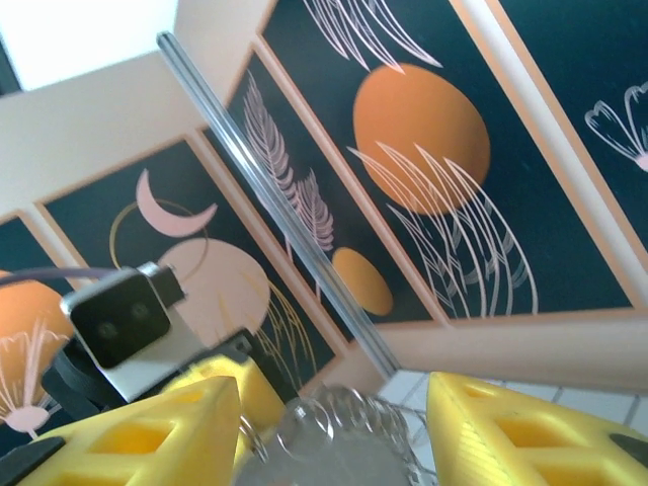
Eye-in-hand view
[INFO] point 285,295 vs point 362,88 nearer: point 362,88
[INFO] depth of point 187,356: 23.3 cm
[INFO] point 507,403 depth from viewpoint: 7.3 cm
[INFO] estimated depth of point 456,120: 50.9 cm
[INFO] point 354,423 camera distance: 16.4 cm
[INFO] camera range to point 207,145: 90.5 cm
